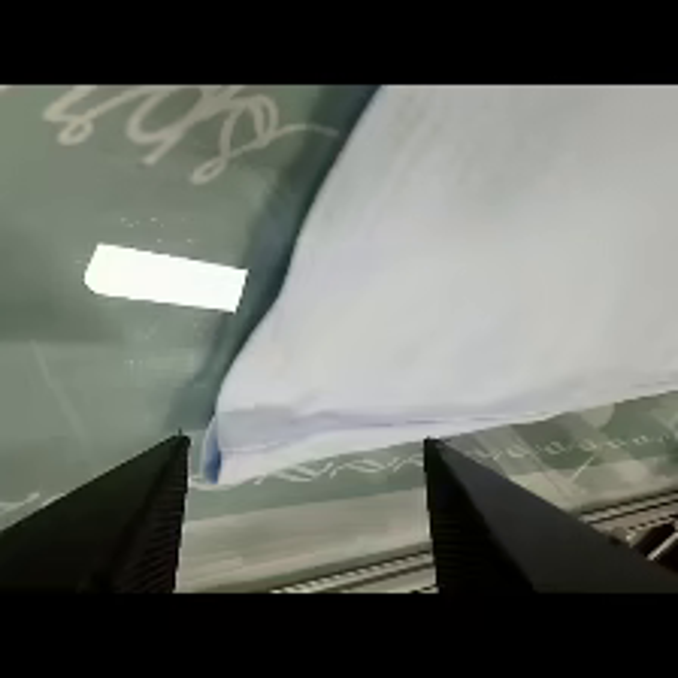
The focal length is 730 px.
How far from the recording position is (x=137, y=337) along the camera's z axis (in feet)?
0.558

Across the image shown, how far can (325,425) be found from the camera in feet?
0.767

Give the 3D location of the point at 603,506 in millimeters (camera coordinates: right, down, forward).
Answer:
(195, 106, 493)

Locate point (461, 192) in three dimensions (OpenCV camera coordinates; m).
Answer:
(0.039, -0.042, 0.194)

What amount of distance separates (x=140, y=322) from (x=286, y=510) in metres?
0.120

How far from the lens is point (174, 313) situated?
17.0cm

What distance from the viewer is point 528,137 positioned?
0.633 ft

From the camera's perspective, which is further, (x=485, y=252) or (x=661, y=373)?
(x=661, y=373)

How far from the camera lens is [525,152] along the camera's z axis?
0.196 metres

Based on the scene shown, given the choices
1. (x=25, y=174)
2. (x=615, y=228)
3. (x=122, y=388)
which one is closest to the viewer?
(x=25, y=174)

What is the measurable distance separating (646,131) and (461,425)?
124 mm

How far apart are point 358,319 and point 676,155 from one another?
121mm

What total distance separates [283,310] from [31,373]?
6.3cm

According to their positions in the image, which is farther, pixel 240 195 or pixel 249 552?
pixel 249 552

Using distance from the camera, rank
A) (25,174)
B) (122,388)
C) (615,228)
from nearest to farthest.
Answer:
(25,174), (122,388), (615,228)

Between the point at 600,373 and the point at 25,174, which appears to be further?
the point at 600,373

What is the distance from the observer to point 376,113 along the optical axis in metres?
0.161

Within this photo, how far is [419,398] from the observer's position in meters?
0.255

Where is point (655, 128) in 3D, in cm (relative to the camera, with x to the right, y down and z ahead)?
(10.3, -6.7, 22.0)

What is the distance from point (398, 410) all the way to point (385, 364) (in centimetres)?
2.9

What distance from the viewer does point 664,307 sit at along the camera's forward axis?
31.1cm

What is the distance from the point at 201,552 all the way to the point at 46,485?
0.079 metres

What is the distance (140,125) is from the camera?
0.135 meters
